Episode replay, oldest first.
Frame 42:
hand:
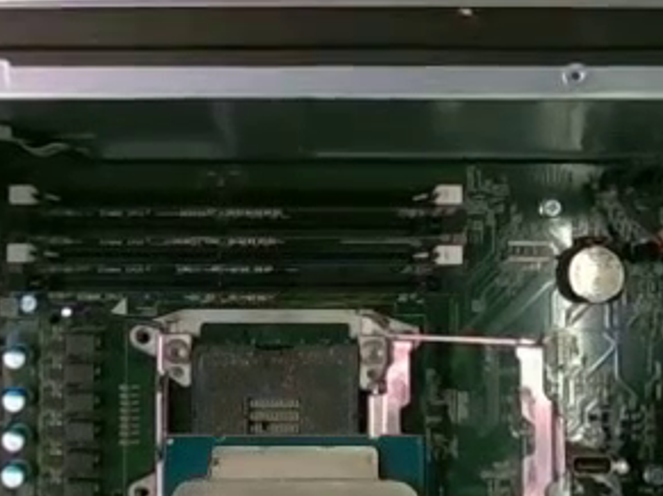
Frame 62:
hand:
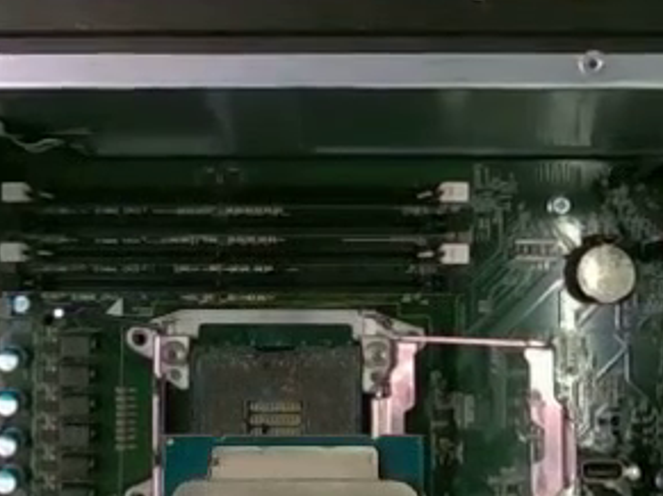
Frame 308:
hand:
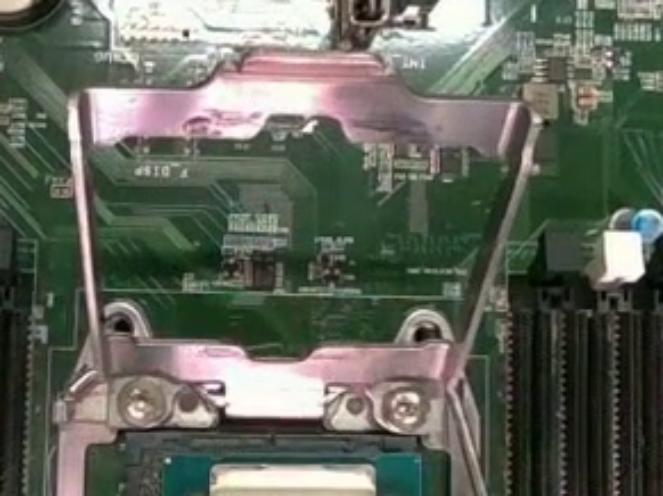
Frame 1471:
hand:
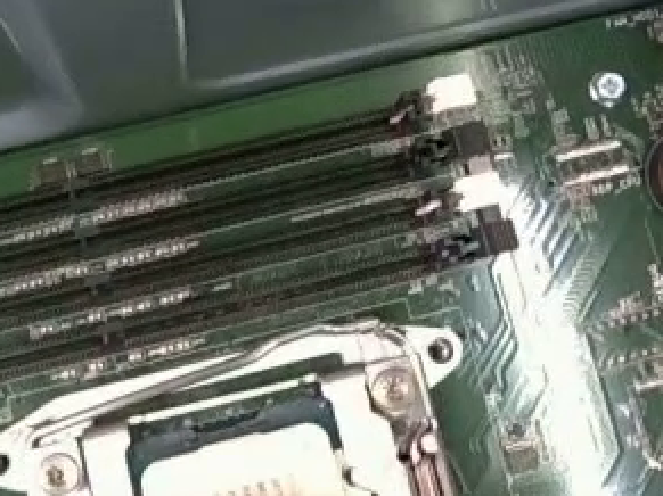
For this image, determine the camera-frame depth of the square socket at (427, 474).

roughly 18.5 cm

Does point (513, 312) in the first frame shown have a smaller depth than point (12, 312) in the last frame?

no

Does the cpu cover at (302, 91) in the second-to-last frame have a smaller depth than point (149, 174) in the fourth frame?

yes

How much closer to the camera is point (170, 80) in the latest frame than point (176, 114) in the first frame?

9.0 cm

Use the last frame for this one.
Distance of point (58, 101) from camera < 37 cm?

yes

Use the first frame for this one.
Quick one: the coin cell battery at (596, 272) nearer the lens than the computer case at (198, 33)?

no

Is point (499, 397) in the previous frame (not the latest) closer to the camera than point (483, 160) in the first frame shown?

yes

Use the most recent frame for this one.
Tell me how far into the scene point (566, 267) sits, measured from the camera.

roughly 20.0 cm

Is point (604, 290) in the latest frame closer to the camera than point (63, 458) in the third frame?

no

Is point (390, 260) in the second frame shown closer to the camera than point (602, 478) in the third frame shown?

no

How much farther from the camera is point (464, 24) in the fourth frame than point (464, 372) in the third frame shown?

2.8 cm

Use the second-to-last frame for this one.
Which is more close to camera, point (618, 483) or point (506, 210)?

point (506, 210)

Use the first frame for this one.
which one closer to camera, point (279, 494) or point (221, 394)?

point (279, 494)

